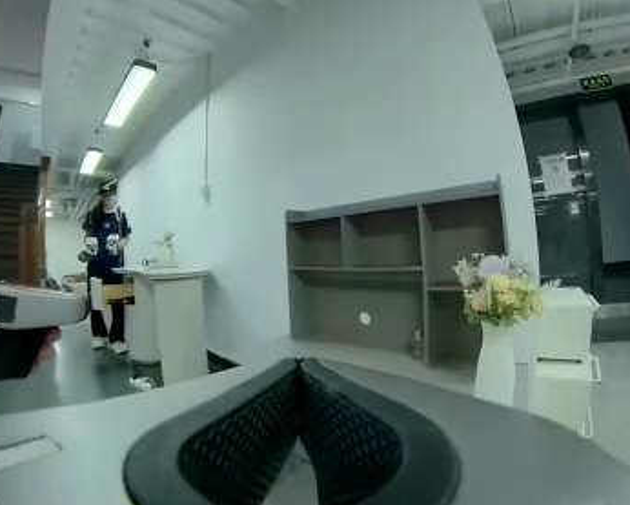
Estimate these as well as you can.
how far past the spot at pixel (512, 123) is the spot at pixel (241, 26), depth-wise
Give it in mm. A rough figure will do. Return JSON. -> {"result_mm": 929}
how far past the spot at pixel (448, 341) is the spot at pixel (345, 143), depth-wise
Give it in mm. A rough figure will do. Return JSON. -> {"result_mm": 245}
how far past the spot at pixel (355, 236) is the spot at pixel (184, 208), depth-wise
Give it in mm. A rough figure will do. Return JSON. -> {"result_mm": 1072}
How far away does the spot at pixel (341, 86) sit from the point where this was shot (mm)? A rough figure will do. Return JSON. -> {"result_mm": 1177}
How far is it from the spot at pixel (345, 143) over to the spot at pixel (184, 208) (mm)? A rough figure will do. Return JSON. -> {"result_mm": 1616}
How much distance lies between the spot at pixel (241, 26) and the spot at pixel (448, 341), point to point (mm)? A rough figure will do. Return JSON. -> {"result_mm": 2448}
